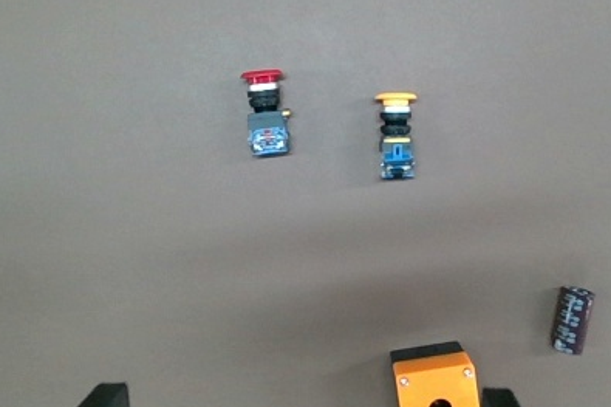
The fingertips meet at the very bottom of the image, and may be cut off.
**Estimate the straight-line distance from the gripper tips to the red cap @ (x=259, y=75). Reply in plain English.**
The Euclidean distance from the gripper fingertips to the red cap @ (x=259, y=75) is 41.9 cm.

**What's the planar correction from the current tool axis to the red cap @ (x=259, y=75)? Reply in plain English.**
In the gripper frame, pointing the fingers straight at the red cap @ (x=259, y=75) calls for a shift of 6.8 cm to the left and 11.5 cm up.

